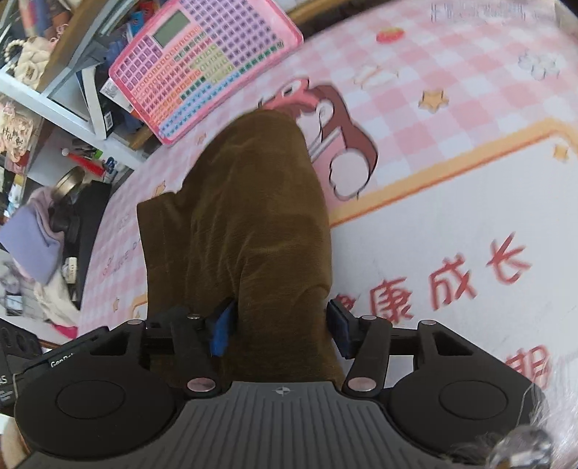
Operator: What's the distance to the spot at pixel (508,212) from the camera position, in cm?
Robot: 12.0 centimetres
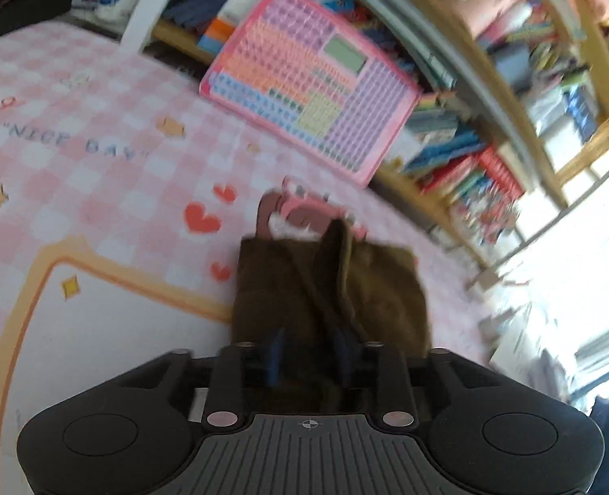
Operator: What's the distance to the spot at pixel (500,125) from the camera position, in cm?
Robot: 53.4 centimetres
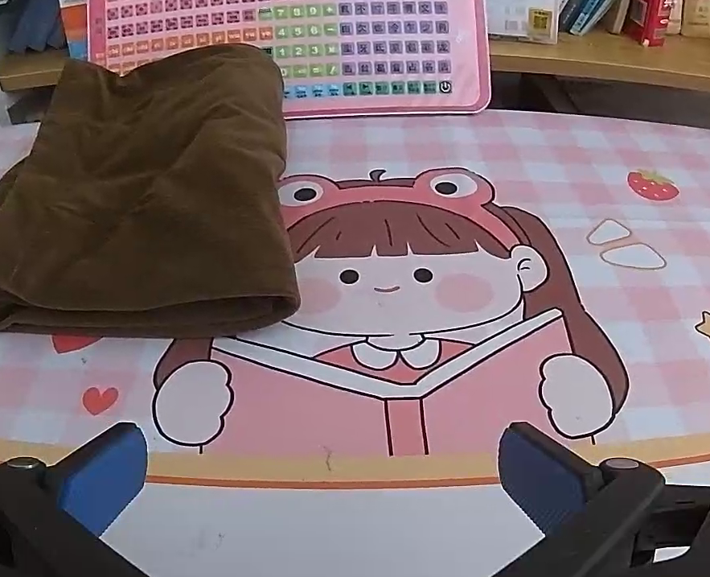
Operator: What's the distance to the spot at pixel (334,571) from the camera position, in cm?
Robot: 18.3 centimetres
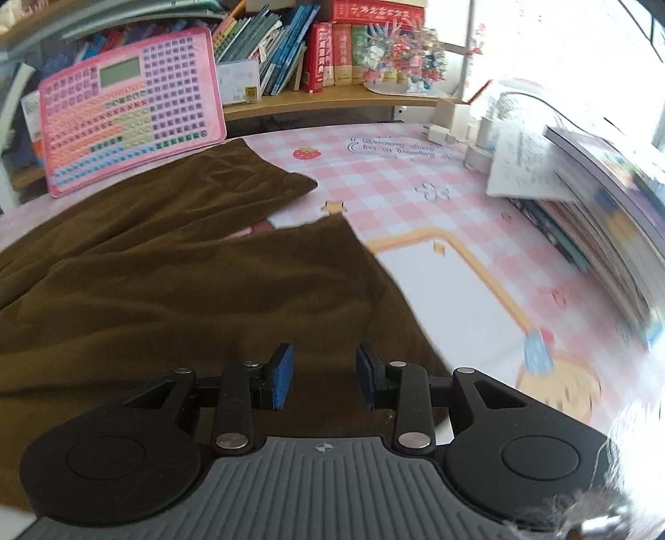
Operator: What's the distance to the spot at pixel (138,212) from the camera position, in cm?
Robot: 27.5 centimetres
